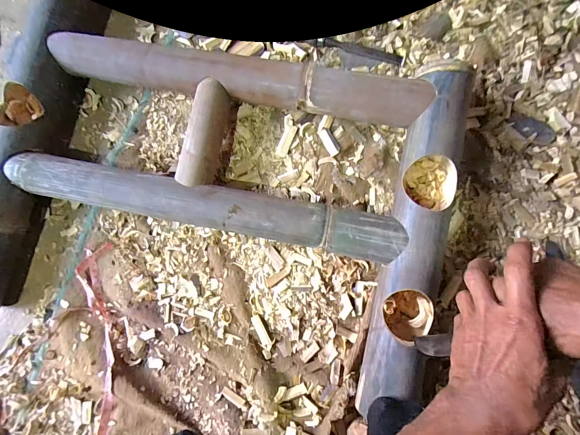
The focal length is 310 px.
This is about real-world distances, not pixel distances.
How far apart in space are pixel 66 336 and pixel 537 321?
0.618 m

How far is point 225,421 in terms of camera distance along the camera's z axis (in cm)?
45.6

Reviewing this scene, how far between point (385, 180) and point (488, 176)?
149 mm

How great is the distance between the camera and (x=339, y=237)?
42.3 cm

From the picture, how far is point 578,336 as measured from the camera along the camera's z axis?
0.263 m

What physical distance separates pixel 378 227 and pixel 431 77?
22.3 cm

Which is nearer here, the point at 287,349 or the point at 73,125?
the point at 287,349

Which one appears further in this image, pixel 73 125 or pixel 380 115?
pixel 73 125

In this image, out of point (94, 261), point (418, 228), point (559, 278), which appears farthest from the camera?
point (94, 261)

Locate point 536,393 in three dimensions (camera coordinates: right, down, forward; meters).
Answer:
(0.206, 0.147, 0.256)

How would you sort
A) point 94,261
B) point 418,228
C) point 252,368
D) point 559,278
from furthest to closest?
point 94,261 > point 252,368 > point 418,228 > point 559,278

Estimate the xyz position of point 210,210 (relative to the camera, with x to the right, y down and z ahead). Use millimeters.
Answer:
(-113, -10, 437)

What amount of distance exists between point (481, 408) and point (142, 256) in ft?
1.576

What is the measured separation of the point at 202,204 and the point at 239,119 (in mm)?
173

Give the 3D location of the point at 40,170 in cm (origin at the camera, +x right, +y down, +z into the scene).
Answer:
(-37.2, -7.1, 45.9)

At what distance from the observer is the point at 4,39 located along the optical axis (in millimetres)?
567

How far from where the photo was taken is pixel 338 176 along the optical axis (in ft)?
1.617

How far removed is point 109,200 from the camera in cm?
45.7

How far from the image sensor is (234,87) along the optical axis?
46.5 cm

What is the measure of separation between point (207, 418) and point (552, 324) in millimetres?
456

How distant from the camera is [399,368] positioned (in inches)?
15.30

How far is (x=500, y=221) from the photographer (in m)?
0.468

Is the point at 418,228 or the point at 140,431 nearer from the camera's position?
the point at 418,228
